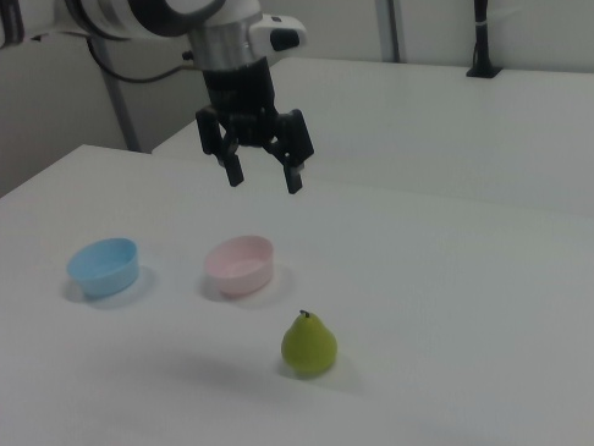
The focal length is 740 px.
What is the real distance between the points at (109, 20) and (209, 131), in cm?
21.6
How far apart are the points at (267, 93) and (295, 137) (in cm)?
6.0
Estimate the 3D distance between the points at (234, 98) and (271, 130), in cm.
5.9
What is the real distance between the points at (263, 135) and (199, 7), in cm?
18.3
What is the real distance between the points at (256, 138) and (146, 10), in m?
0.216
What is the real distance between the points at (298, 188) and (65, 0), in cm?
32.3
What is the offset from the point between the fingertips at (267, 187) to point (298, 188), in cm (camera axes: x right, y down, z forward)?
4.4, 0.3, -3.4
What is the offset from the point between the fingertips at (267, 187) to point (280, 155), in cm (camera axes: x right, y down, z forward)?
2.4, -3.5, -5.7
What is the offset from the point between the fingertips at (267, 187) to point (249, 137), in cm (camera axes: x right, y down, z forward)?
-1.3, -5.7, -4.7
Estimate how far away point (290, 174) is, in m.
0.890
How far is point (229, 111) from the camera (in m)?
0.844
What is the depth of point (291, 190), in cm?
89.9
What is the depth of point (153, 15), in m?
0.701
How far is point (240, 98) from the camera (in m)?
0.835
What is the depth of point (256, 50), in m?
0.814
